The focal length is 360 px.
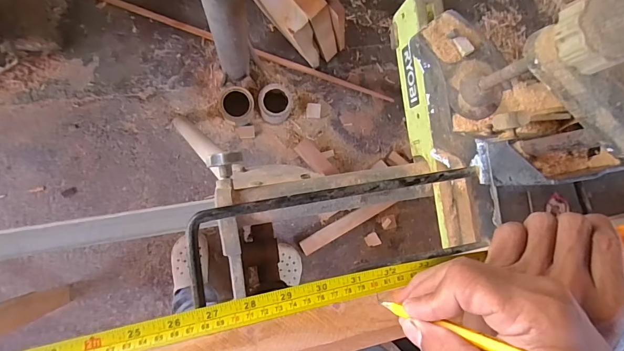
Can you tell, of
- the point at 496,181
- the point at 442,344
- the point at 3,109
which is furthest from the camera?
the point at 3,109

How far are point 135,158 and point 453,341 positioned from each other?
1116 mm

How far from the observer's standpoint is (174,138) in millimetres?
1134

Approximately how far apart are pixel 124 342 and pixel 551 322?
0.803 feet

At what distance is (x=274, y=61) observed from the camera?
3.930 feet

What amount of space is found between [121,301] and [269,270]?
0.861m

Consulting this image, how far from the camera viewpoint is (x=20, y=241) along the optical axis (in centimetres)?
36.8

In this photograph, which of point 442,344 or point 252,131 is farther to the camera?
point 252,131

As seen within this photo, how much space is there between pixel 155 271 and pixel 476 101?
110.8cm

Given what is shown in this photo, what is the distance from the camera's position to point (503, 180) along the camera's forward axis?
1.014 ft

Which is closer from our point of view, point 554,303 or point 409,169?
point 554,303

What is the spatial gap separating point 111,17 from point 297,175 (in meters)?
0.958

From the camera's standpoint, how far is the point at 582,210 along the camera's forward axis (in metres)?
0.337

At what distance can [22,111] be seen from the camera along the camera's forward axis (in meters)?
1.039

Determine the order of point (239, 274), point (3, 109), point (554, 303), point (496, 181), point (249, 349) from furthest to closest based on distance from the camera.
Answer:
point (3, 109), point (239, 274), point (496, 181), point (249, 349), point (554, 303)

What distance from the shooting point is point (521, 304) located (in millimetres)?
178

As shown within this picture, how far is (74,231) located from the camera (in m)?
0.376

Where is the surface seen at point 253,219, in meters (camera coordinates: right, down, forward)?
(-0.065, 0.049, 0.401)

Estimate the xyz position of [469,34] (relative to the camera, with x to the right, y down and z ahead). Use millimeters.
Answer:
(167, -149, 381)

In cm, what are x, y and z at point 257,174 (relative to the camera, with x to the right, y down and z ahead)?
(-7.9, -0.1, 52.2)

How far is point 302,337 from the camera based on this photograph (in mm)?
244

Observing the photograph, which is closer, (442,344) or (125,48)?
(442,344)

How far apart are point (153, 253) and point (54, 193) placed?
0.332 metres
